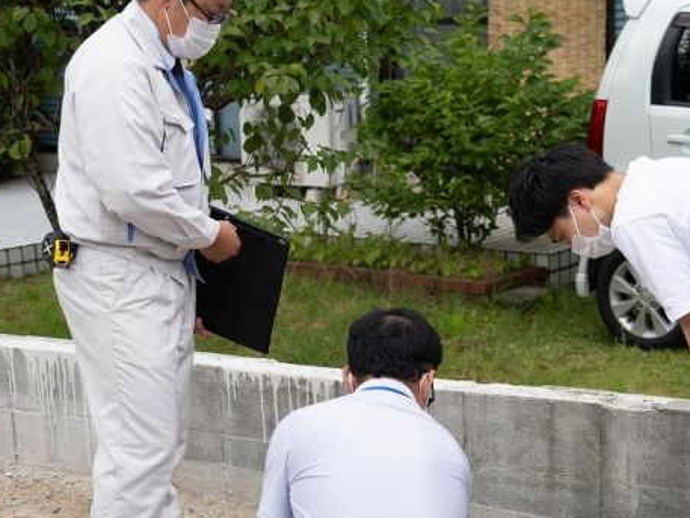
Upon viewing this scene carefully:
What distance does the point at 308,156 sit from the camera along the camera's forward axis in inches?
304

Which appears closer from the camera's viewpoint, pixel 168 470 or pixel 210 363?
pixel 168 470

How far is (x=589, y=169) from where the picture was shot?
13.8 feet

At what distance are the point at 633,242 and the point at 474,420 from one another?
1430 millimetres

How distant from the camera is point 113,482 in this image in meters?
4.53

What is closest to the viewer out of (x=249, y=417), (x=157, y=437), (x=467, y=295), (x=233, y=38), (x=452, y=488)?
(x=452, y=488)

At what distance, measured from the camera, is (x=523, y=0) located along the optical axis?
1256 cm

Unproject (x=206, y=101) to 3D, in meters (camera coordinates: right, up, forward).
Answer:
(-0.62, 0.70, 7.60)

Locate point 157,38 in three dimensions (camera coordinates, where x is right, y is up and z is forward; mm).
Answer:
(-491, 580, 4485)

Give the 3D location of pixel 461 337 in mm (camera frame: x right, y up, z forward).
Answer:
(576, -389, 8252)

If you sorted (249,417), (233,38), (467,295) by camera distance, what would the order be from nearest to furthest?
(249,417) → (233,38) → (467,295)

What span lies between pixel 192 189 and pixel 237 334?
1.68ft

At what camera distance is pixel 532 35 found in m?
9.52

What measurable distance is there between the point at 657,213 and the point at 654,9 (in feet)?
14.5

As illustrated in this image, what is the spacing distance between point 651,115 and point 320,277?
7.81 ft

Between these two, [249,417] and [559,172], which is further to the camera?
[249,417]

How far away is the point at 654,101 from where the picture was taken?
8.18 m

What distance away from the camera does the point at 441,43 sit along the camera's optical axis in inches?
364

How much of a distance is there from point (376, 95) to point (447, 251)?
105cm

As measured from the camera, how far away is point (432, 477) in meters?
3.71

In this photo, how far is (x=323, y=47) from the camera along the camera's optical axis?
24.3ft

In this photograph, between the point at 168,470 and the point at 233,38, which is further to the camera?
the point at 233,38

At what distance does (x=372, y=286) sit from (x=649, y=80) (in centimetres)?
213
